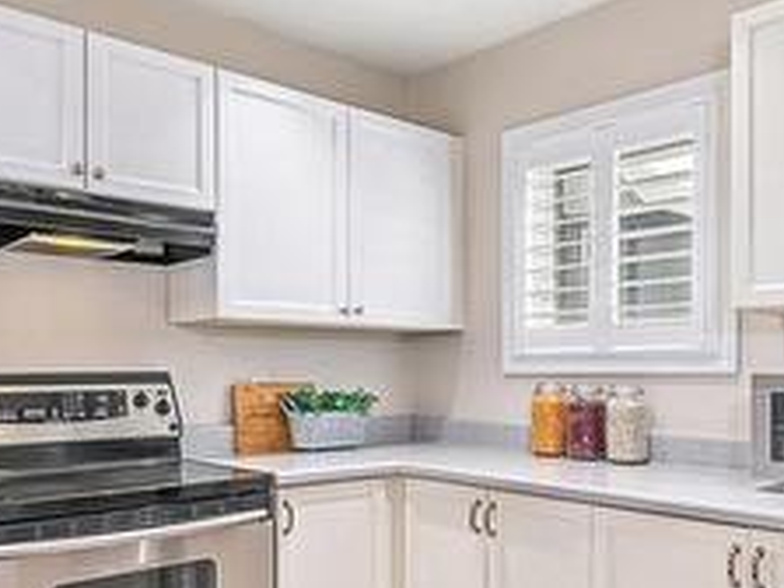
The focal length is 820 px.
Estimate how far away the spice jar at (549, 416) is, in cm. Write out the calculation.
Edges: (550, 382), (548, 459)
Real size: about 27.4 cm
Apparent size = sqrt((550 - 548)^2 + (459 - 382)^2) = 77 px
Depth = focal length * real size / apparent size = 820 * 27.4 / 77 = 291.8 cm
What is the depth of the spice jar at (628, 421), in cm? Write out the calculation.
Edges: (628, 386), (628, 464)
Real size: about 26.0 cm
Apparent size = 464 - 386 = 78 px
Depth = focal length * real size / apparent size = 820 * 26.0 / 78 = 273.3 cm
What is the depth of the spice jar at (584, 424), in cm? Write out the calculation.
Edges: (587, 391), (585, 460)
Real size: about 24.2 cm
Apparent size = sqrt((587 - 585)^2 + (460 - 391)^2) = 69 px
Depth = focal length * real size / apparent size = 820 * 24.2 / 69 = 287.6 cm
